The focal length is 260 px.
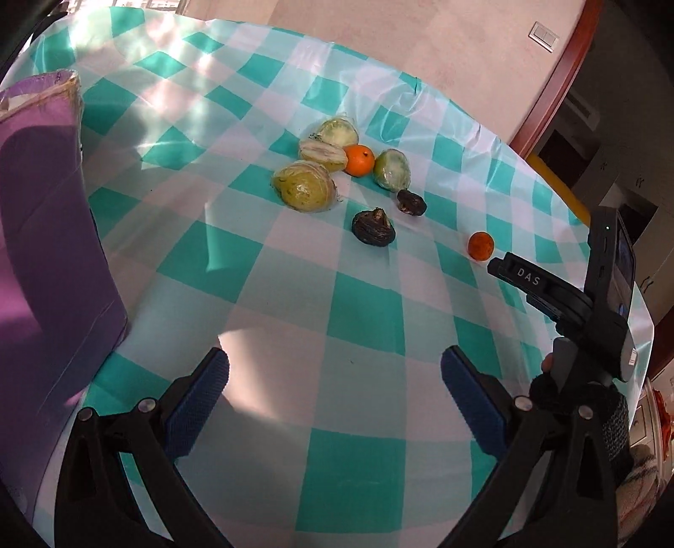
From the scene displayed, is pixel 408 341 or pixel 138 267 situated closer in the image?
pixel 138 267

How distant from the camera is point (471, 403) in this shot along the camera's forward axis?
0.076 metres

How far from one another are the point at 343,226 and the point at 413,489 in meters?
0.222

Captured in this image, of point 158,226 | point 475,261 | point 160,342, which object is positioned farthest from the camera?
point 475,261

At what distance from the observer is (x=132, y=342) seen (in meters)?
0.103

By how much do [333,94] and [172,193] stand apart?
28.3cm

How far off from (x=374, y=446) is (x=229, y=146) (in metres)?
0.321

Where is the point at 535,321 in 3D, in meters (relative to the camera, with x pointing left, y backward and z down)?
(-0.294, -0.296, 0.065)

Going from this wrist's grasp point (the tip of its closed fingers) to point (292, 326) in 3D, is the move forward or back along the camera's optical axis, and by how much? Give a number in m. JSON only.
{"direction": "forward", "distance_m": 0.023}

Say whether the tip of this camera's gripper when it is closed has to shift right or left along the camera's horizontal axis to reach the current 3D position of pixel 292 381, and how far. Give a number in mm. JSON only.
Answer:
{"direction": "left", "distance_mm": 23}

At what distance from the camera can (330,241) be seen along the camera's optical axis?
220 mm

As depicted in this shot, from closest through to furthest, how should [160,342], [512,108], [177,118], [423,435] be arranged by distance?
[160,342], [423,435], [177,118], [512,108]

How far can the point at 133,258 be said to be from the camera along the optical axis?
0.133m

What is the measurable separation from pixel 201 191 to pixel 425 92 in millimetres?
368

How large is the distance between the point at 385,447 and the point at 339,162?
0.278 metres

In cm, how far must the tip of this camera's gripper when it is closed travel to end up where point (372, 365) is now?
4.0

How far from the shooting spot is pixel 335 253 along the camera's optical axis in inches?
8.36

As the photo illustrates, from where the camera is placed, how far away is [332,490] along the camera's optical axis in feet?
0.314

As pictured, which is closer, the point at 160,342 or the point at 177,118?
the point at 160,342

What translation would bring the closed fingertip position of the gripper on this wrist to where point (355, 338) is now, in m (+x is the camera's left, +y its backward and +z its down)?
(-0.013, -0.034, 0.005)

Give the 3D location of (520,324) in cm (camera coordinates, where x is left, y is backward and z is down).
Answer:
(-23.6, -26.8, 6.2)

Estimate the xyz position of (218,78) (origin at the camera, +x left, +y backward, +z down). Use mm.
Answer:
(162, -251, -273)

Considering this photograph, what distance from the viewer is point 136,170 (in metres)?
0.185

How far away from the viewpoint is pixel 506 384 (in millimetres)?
189

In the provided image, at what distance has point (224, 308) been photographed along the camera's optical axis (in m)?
0.142

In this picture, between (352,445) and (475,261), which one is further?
(475,261)

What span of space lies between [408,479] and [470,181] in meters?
0.433
